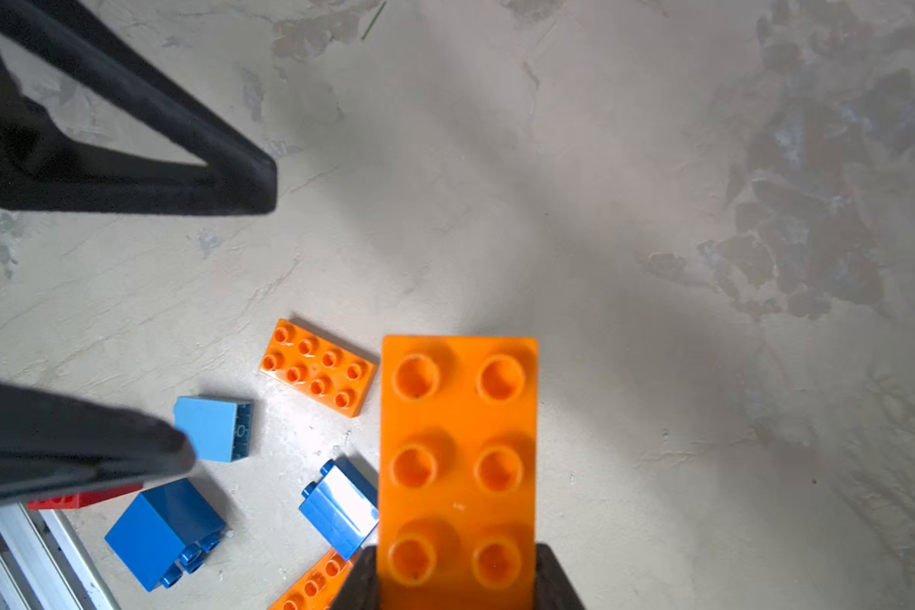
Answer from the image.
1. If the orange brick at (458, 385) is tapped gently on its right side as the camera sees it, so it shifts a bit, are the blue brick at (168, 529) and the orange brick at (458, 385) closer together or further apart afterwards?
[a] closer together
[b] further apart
[a]
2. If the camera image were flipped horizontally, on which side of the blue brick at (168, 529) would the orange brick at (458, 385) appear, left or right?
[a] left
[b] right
[a]
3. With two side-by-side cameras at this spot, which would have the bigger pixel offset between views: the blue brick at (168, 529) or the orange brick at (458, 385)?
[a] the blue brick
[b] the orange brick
[b]
